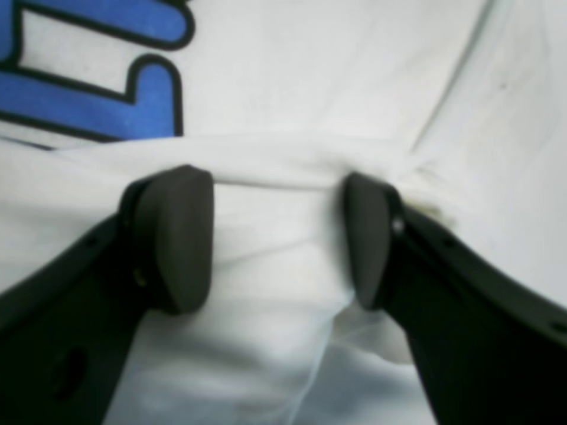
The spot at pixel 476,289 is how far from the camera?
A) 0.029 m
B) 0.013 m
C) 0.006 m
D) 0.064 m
D
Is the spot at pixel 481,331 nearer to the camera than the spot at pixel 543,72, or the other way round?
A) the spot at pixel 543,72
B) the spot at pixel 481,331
B
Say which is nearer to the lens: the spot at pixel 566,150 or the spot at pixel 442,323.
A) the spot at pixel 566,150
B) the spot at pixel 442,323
B
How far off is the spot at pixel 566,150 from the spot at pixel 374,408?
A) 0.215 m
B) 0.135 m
B
